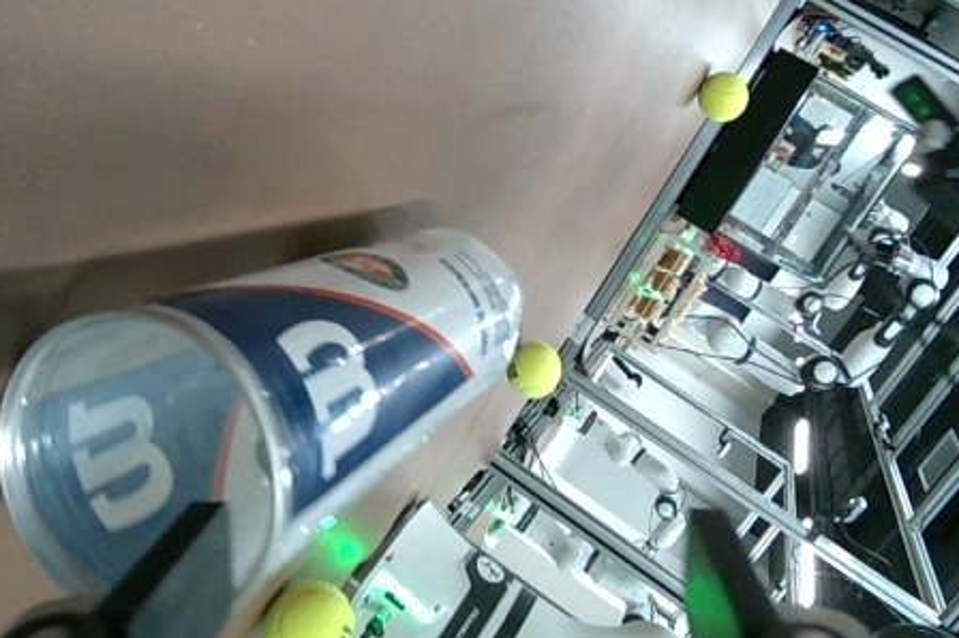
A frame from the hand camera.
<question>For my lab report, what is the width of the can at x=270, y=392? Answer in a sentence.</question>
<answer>Measured across, the can at x=270, y=392 comes to 6.6 cm.</answer>
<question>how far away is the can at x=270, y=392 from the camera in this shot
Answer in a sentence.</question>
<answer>The can at x=270, y=392 sits 18.2 cm from the camera.</answer>
